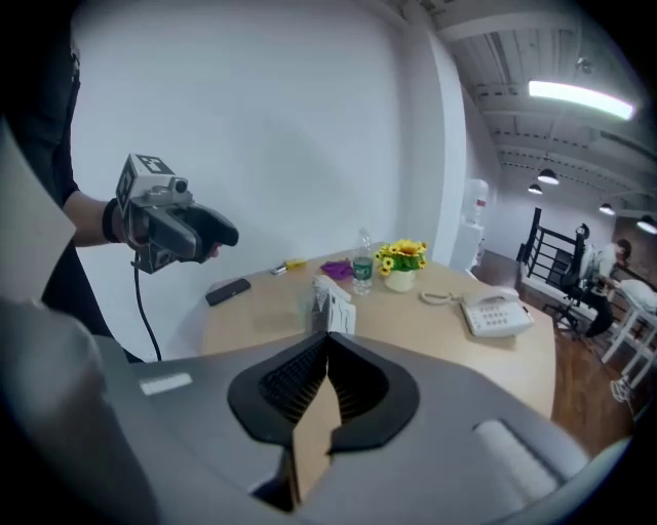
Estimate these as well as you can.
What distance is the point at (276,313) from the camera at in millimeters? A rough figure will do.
About 449 mm.
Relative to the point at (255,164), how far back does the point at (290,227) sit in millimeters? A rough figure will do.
About 171 mm.
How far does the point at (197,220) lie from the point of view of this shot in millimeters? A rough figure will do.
About 183 mm.
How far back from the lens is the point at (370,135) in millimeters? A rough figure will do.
About 720 mm.
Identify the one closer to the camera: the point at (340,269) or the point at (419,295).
The point at (419,295).
